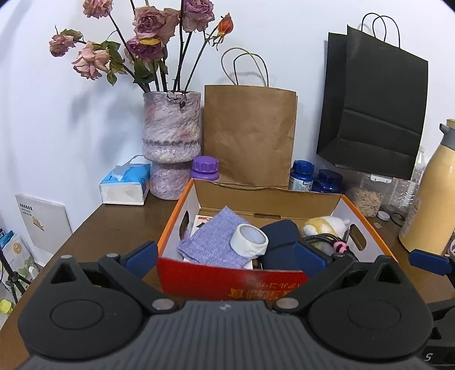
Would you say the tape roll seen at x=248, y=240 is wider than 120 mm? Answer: no
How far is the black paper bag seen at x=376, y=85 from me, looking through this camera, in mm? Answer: 335 mm
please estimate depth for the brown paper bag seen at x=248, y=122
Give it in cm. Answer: 43.1 cm
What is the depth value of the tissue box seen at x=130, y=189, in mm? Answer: 422 mm
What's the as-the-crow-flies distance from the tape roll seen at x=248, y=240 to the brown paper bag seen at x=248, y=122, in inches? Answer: 10.2 in
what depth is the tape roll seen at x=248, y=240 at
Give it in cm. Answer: 28.0 cm
